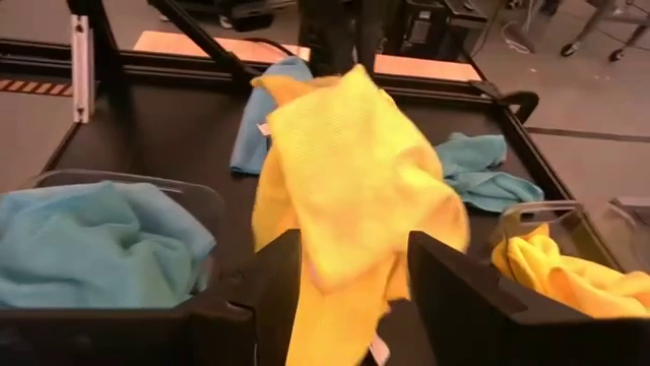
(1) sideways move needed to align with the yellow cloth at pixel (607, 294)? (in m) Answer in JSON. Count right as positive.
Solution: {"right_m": 0.214}
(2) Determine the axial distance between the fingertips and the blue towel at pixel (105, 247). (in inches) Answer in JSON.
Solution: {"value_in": 3.8}
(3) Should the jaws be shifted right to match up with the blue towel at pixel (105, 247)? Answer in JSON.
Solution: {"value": false}
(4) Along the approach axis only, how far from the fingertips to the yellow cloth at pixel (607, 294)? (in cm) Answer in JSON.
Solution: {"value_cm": 12.0}
